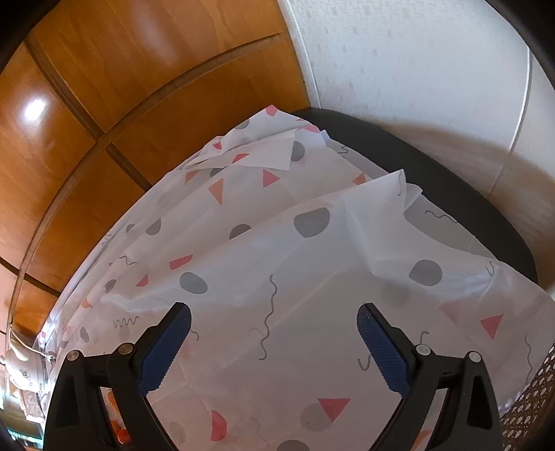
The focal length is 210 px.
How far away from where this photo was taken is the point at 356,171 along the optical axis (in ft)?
0.826

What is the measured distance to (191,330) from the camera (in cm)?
21.3

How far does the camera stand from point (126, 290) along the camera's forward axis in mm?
247

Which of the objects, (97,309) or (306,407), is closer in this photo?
(306,407)

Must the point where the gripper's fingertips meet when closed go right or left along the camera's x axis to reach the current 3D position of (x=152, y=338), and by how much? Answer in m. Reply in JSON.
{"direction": "left", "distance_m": 0.052}

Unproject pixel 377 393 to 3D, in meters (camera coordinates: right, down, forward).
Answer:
(0.090, 0.130, 0.132)

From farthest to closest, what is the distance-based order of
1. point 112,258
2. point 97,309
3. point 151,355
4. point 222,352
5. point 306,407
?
point 112,258, point 97,309, point 222,352, point 306,407, point 151,355

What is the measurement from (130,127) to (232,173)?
8.00 inches

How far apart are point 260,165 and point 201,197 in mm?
90

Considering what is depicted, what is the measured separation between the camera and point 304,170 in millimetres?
271

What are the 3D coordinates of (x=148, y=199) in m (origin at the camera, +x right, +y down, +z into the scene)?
(-0.228, -0.078, 0.338)

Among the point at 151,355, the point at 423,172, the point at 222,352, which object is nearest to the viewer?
the point at 151,355

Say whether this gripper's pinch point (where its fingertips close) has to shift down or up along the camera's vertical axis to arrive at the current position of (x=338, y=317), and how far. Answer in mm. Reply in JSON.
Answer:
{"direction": "down", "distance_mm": 31}

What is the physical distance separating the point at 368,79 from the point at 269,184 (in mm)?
255

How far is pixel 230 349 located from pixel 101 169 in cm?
34.9

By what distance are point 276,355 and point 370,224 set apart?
0.140 metres

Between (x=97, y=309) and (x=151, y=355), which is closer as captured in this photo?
(x=151, y=355)

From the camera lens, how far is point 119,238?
1.062 feet

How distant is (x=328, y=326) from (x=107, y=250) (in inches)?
15.79

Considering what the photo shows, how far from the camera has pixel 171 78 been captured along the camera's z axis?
238mm

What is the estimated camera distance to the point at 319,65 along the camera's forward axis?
11.97 inches

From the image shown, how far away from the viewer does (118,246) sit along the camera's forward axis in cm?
31.6

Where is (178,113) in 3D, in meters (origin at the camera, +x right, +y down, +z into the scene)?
(-0.160, -0.218, 0.288)

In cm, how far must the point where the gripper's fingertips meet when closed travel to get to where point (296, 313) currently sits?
6.9

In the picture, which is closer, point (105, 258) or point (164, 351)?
point (164, 351)

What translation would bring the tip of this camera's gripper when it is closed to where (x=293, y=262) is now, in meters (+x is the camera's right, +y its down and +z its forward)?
(0.018, -0.018, 0.060)

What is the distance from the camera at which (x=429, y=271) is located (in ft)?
0.465
